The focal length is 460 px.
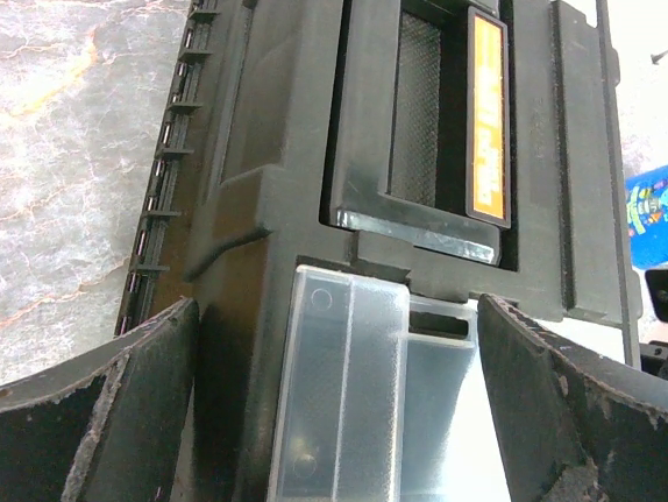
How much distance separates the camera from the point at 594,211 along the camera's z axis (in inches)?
7.54

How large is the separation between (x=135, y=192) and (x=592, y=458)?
305mm

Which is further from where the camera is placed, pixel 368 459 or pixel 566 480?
pixel 368 459

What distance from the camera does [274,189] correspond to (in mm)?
129

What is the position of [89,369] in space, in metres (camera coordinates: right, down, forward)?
(-0.048, 0.023, 0.091)

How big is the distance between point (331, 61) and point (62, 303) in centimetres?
23.2

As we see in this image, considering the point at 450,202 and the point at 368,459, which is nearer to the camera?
the point at 368,459

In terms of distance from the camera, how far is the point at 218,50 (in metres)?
0.193

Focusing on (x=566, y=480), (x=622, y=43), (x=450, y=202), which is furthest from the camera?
(x=622, y=43)

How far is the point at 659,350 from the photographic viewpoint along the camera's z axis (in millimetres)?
312

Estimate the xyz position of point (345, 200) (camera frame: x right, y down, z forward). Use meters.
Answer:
(0.003, -0.015, 0.137)

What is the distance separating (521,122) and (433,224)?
0.246ft

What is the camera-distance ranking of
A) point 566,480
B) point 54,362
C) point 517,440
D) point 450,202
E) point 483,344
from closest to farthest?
point 566,480 → point 517,440 → point 483,344 → point 450,202 → point 54,362

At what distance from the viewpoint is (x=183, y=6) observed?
1.176ft

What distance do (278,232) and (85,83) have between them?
267mm

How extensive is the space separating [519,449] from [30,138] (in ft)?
1.061

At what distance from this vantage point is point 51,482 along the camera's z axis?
0.240ft

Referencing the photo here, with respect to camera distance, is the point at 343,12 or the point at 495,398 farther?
the point at 343,12

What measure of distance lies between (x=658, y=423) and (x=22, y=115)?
0.354 metres

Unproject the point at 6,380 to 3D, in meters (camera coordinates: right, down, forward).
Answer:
(-0.186, 0.073, 0.262)

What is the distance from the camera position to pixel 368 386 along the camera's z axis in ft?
0.413

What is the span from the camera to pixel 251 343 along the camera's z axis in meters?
0.118

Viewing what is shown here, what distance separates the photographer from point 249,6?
183mm
